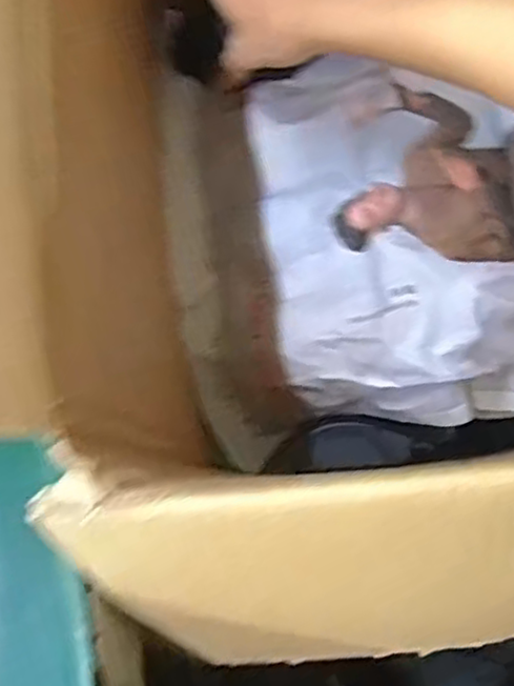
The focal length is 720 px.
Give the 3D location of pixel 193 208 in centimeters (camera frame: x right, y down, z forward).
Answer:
(-4.2, -9.7, 52.8)

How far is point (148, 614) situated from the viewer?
1.139 feet

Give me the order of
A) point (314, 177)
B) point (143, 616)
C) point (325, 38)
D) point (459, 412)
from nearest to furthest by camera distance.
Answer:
point (143, 616) → point (325, 38) → point (459, 412) → point (314, 177)

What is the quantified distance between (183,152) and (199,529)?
340 millimetres

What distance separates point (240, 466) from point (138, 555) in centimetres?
23.3

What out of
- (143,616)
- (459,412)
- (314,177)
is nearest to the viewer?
(143,616)

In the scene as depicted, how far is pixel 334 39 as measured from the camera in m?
0.405

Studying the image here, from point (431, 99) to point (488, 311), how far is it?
16.3 cm

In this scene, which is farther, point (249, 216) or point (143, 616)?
point (249, 216)

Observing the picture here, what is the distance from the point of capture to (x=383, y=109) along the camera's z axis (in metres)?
0.507

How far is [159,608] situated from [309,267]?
24.6cm

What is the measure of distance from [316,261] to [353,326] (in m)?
0.058

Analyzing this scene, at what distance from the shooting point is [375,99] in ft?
1.668

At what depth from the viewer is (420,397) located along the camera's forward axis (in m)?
0.465

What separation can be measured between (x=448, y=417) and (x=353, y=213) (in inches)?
6.10

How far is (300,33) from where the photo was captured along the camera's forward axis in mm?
419

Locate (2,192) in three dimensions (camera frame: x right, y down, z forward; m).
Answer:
(-0.090, -0.056, 0.282)

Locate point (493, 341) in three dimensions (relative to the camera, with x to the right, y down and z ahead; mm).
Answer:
(162, -2, 474)

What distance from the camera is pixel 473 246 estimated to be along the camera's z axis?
47.3cm

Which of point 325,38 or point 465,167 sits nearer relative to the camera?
point 325,38

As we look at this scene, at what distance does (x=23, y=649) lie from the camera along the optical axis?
1.000ft

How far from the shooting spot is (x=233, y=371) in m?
0.512
